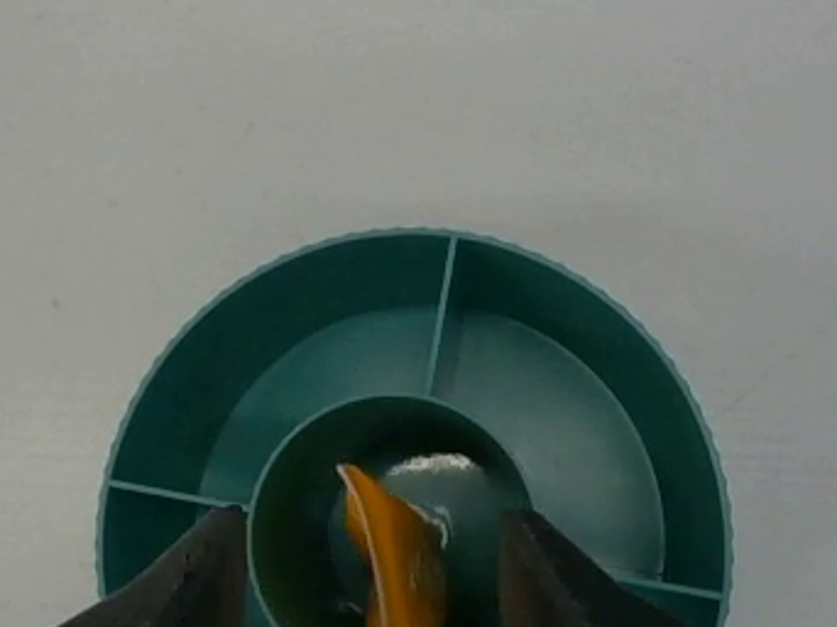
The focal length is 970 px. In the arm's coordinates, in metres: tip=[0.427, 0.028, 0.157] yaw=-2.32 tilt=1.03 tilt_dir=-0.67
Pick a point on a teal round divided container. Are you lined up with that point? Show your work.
Teal round divided container: pixel (478, 375)
Going straight down, the gripper lands at: (438, 550)
Error right in the image: about 0.015 m
Error up in the image: about 0.053 m
Image right, in the arm's axes = (cos(yaw), sin(yaw)) = (cos(-2.32), sin(-2.32)) = (-0.681, -0.732)
Image up, in the arm's axes = (-sin(yaw), cos(yaw)) = (0.732, -0.681)
Move = error right * image right + error up * image up = 0.015 * (-0.681, -0.732) + 0.053 * (0.732, -0.681) = (0.029, -0.047) m
New position = tip + move = (0.427, 0.028) + (0.029, -0.047) = (0.456, -0.019) m
Distance to move = sqrt(0.029^2 + (-0.047)^2) = 0.055 m
Lined up (within 0.02 m)? 0.055 >= 0.02, so no
